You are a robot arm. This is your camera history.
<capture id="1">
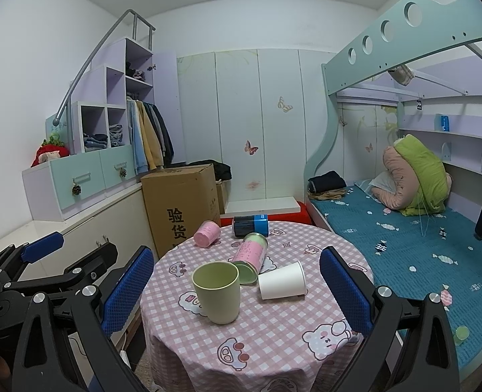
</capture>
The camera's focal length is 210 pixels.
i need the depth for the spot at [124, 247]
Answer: 104.3 cm
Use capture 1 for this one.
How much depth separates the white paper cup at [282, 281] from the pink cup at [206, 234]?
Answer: 23.7 cm
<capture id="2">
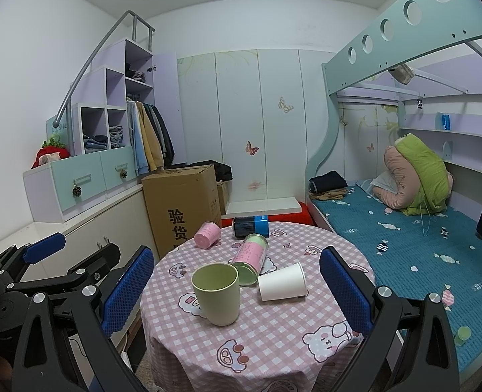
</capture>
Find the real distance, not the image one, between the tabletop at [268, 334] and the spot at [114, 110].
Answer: 147.2 cm
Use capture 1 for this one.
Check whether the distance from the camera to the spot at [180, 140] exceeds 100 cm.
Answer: yes
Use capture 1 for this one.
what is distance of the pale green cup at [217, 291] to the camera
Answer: 29.1 cm
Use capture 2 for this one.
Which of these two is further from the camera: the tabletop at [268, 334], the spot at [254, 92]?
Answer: the spot at [254, 92]
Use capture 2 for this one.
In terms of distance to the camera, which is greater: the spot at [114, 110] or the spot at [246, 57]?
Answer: the spot at [246, 57]
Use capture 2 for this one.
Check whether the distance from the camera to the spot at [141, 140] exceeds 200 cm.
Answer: no
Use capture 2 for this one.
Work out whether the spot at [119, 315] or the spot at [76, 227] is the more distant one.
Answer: the spot at [76, 227]
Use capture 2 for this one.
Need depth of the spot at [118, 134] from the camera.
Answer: 123.8 cm
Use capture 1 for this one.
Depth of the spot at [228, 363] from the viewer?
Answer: 24.3 cm
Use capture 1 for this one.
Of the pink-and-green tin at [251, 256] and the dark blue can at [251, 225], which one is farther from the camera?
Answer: the dark blue can
